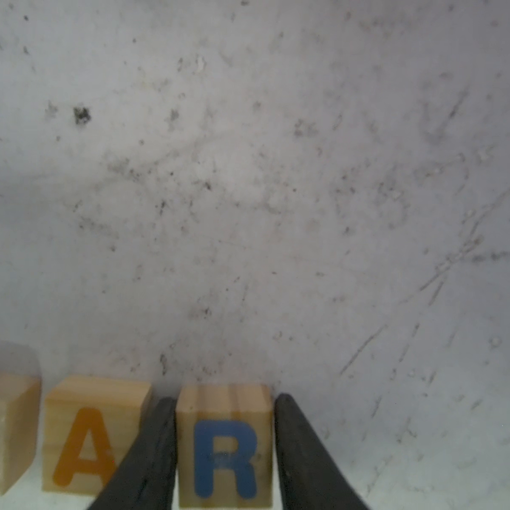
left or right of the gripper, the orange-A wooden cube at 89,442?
left
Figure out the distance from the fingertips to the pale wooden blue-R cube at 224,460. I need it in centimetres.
1.4
